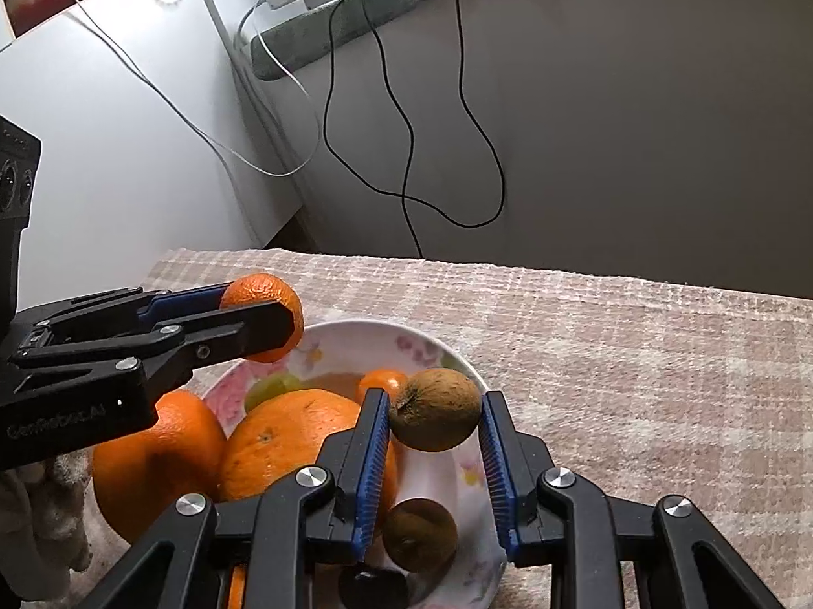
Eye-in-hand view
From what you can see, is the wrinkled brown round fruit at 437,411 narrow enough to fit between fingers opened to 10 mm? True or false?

false

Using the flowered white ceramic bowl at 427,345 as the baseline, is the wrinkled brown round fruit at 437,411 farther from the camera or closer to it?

closer

